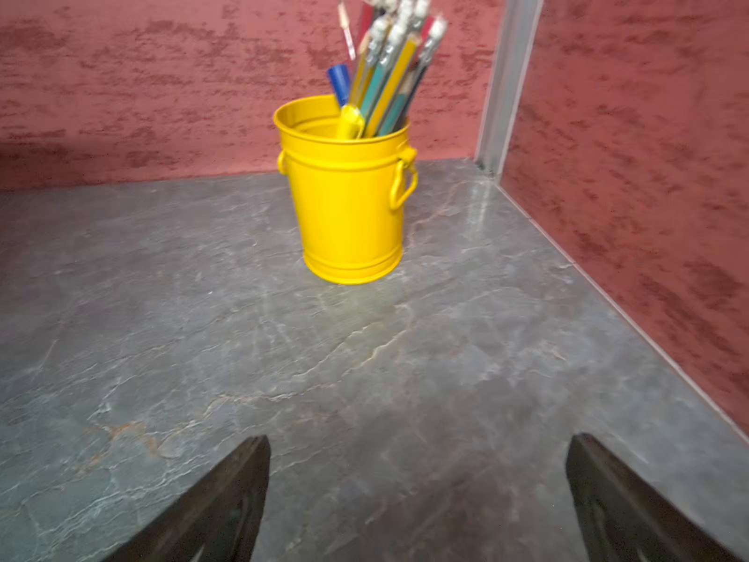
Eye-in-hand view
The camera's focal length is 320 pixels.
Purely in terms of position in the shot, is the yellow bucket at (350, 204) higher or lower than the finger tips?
Higher.
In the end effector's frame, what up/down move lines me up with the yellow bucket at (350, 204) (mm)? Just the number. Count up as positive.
30
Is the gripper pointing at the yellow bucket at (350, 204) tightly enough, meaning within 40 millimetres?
No.
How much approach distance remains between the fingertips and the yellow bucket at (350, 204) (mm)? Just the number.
158
